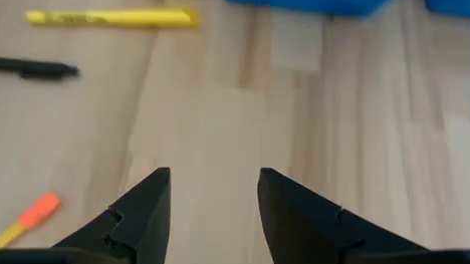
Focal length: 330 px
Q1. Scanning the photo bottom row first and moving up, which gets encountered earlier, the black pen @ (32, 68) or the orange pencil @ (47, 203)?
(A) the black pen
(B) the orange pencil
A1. (B)

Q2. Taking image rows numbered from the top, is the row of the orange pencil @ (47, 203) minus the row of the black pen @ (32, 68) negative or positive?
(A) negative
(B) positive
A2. (B)

